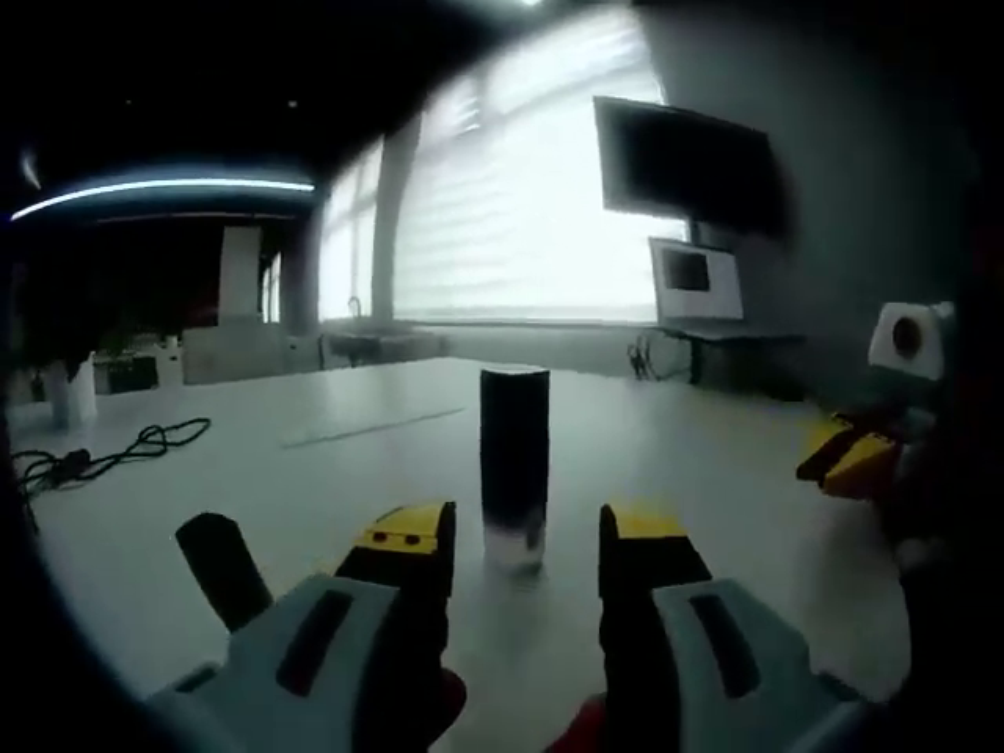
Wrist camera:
If the dark screen were moved to exactly where the bottle @ (513, 466) is, would it look bigger in the photo?
Answer: yes
To drag the dark screen toward the centre of the photo, which way should it be pulled, left or right?
Answer: left
Suppose a camera move to centre the dark screen is too large. Which side of centre will the dark screen end up on, right or left?
Answer: left
Moving the dark screen and the bottle @ (513, 466) only sideways so that one eclipses the other as seen from the camera, which gets eclipsed, the bottle @ (513, 466) or the dark screen?
Answer: the dark screen
